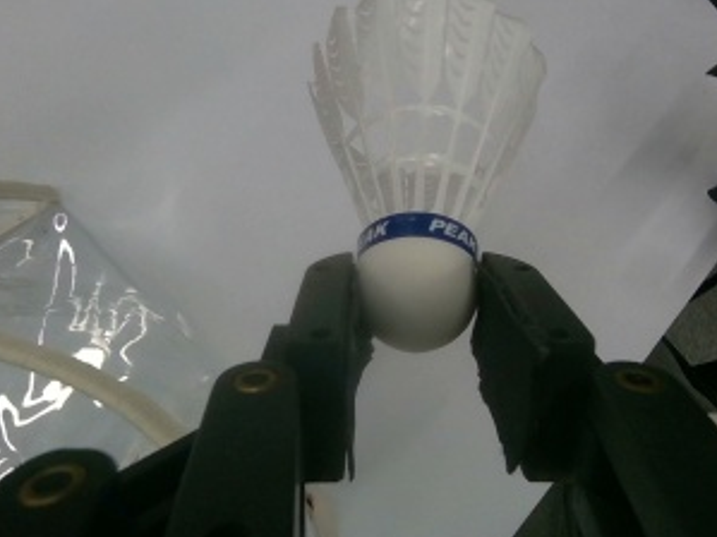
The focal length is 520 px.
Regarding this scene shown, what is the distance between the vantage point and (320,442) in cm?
7.9

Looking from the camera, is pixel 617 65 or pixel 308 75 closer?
pixel 308 75

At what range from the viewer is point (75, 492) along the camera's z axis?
0.182 ft

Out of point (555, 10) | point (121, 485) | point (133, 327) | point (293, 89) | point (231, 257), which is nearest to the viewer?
point (121, 485)

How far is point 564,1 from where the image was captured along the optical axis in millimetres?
443

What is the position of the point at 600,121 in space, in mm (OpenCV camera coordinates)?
(204, -124, 432)

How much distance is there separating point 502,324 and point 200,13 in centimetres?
35.4

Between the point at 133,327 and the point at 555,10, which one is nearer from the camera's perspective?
the point at 133,327

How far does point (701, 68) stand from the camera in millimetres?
471

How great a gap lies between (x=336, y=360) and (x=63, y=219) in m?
0.296

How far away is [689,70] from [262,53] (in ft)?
1.264

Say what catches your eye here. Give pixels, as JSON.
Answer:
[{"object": "shuttlecock", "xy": [423, 159]}]

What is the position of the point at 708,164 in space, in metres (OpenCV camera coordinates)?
(0.313, -0.093, 0.456)

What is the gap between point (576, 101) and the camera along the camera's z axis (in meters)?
0.429

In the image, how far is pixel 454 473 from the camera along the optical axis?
0.346 m

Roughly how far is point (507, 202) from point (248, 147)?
19.5 cm

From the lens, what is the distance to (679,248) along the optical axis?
432 mm

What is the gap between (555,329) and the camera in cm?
7.7
